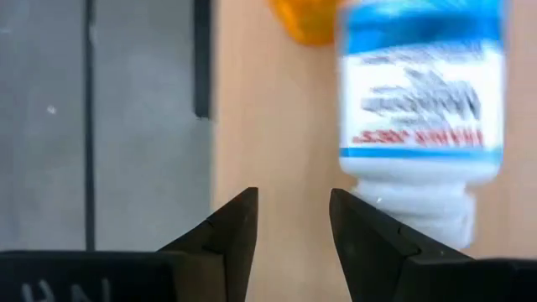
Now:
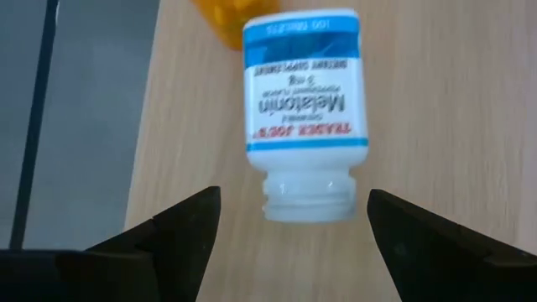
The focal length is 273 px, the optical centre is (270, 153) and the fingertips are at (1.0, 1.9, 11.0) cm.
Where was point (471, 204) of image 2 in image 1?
out of view
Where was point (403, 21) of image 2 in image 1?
out of view
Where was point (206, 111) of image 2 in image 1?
[283, 114]
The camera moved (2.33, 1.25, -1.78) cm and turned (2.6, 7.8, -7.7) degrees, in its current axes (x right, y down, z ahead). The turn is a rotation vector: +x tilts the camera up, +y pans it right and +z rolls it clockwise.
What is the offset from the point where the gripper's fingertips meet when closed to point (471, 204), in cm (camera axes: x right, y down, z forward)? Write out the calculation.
Match in image 1: out of view, so can't triangulate
Depth by eye: about 13.3 cm
Right of the camera: about 10.0 cm
Down from the camera: about 2.5 cm
Offset = (right, down, depth) - fingertips = (10.0, 2.5, 13.3) - (1.0, 1.9, 11.0) = (9.0, 0.6, 2.3) cm
Between the fingers? no
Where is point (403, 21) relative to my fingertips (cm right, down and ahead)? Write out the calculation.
Match in image 1: out of view, so can't triangulate
Depth by eye: about 14.9 cm
Right of the camera = (x - centre x) * depth / focal length = (403 - 270) * 14.9 / 273 = 7.3 cm
Down from the camera = (y - centre y) * depth / focal length = (21 - 153) * 14.9 / 273 = -7.2 cm
Offset = (right, down, depth) - fingertips = (7.3, -7.2, 14.9) - (1.0, 1.9, 11.0) = (6.3, -9.1, 3.9) cm
Between the fingers? no
